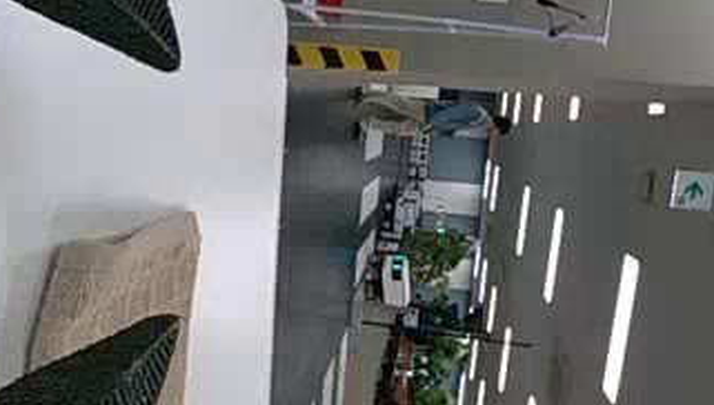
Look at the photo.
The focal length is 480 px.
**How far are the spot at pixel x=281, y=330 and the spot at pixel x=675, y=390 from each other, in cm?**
about 276.1 cm

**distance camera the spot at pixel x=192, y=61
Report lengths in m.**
about 0.384 m

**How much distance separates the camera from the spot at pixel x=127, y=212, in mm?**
about 331 mm

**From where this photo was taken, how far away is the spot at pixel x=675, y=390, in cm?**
about 313.6 cm

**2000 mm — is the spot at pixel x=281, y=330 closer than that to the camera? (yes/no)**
no

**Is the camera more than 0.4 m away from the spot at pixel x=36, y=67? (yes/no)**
no

